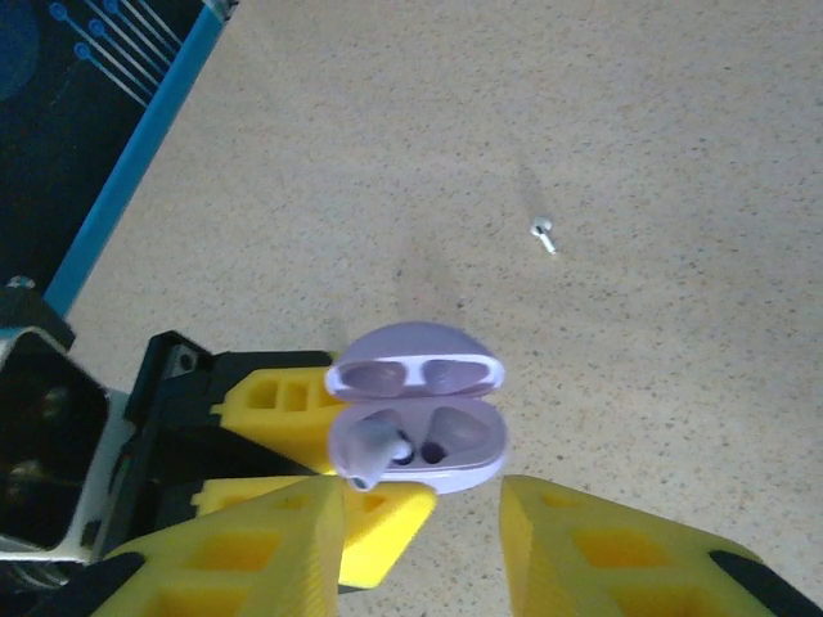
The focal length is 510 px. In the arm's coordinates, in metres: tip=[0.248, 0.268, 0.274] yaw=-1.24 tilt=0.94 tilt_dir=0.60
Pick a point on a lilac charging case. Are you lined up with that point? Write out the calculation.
Lilac charging case: at (416, 373)
Going straight down, the gripper lands at: (565, 531)
Gap right in the picture ≈ -0.011 m
Gap up in the picture ≈ 0.036 m
Picture right, in the arm's axes = (cos(yaw), sin(yaw)) = (cos(-1.24), sin(-1.24)) = (0.325, -0.946)
Picture up, in the arm's axes = (-sin(yaw), cos(yaw)) = (0.946, 0.325)
Move = gap right · picture right + gap up · picture up = -0.011 · (0.325, -0.946) + 0.036 · (0.946, 0.325) = (0.030, 0.022) m
New position = tip + move = (0.248, 0.268) + (0.030, 0.022) = (0.278, 0.290) m
Length of the move = √(0.030² + 0.022²) = 0.037 m
Lined up (within 0.02 m)? 0.037 ≥ 0.02, so no
